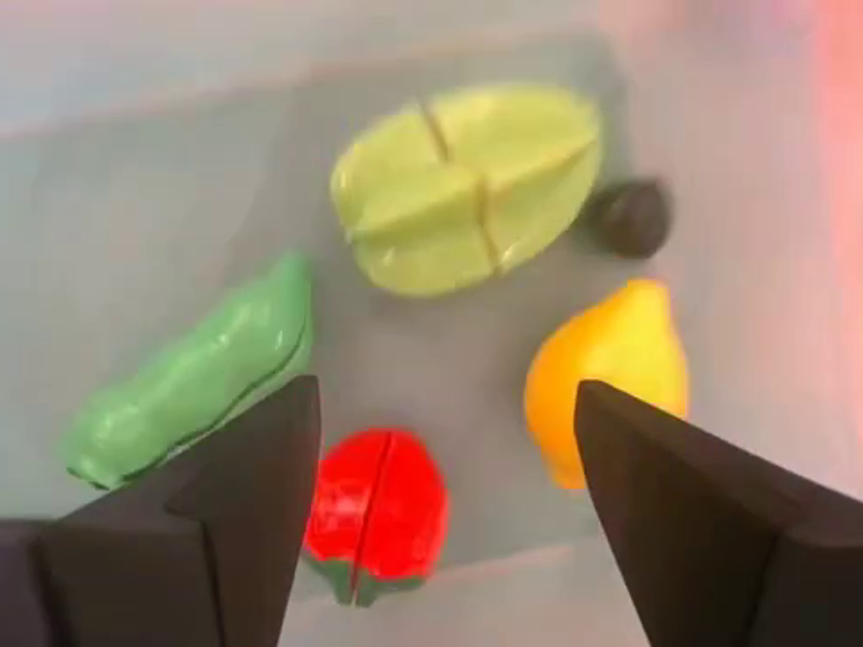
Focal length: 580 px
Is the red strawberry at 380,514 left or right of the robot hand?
Left.
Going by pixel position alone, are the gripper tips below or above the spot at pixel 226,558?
Above.
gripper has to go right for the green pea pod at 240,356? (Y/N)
N.
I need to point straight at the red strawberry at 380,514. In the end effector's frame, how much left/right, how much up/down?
Left 1.5 cm, then down 4.6 cm.
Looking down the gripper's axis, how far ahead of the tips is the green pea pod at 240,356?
4.4 cm.
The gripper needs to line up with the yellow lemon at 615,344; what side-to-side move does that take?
Right 4.3 cm.
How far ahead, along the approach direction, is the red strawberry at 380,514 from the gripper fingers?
2.8 cm.
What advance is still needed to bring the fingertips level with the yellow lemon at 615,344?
3.4 cm.
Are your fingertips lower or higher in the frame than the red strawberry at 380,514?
Higher.
